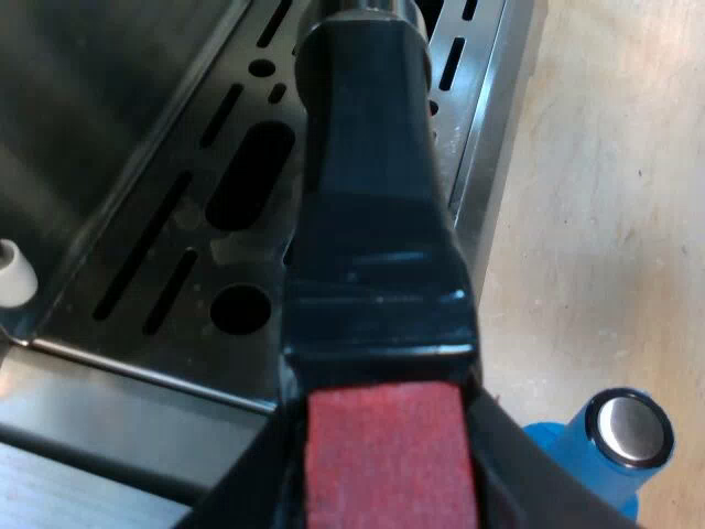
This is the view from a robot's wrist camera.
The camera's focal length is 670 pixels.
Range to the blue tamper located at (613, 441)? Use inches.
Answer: About 7.0 inches
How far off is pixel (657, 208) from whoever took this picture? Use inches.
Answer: About 12.5 inches
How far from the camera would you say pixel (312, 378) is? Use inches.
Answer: About 3.3 inches
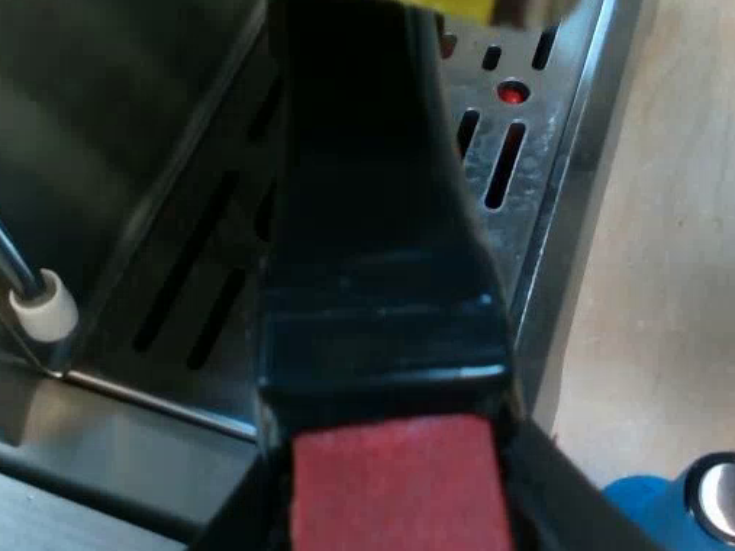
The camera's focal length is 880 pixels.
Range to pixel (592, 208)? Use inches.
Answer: About 11.1 inches
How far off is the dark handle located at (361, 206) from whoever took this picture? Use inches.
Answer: About 3.9 inches
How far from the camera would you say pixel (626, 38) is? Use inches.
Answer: About 12.2 inches
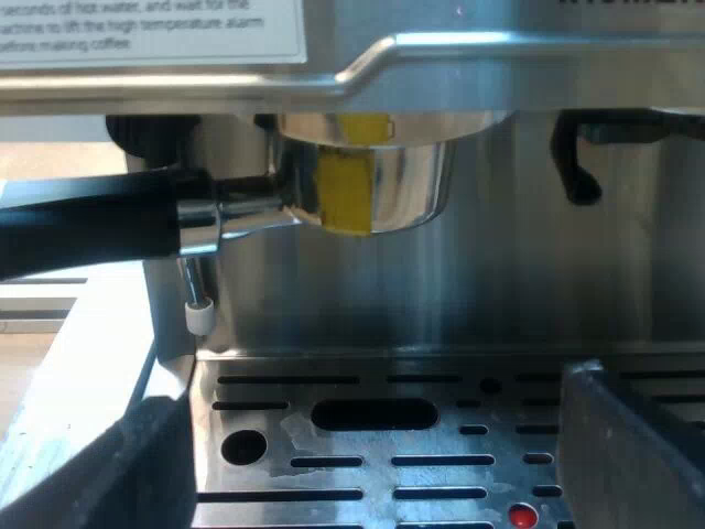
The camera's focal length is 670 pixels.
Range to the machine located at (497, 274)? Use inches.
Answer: About 12.3 inches
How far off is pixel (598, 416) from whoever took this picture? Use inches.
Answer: About 3.8 inches
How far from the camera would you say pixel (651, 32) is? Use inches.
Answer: About 5.5 inches
